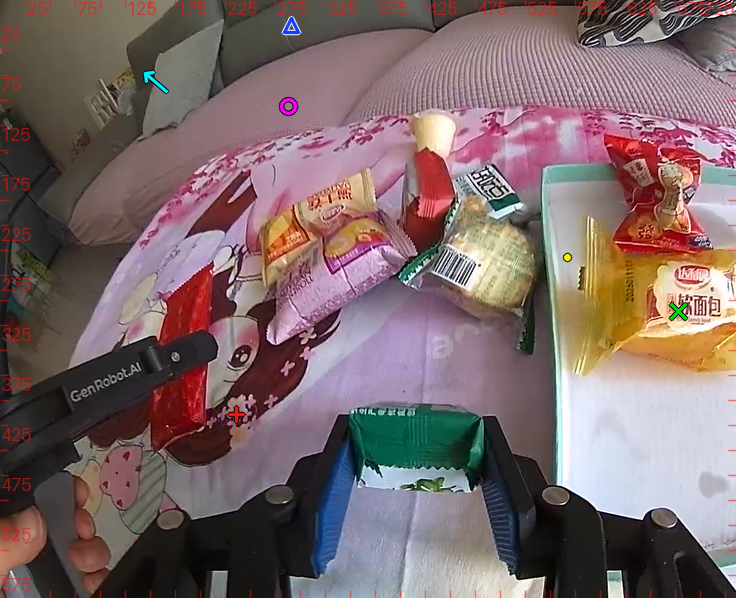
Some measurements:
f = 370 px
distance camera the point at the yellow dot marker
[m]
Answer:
0.200
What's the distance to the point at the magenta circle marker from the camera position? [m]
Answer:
0.612
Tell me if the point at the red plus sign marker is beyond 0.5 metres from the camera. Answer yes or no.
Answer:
No.
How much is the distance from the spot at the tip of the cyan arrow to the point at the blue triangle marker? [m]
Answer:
1.010
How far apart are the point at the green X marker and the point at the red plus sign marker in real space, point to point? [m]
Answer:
0.259
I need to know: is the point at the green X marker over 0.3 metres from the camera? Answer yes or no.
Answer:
No.
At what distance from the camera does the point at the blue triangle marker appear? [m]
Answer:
0.869
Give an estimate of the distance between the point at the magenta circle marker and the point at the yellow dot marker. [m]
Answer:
0.592
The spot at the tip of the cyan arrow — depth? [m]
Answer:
1.318
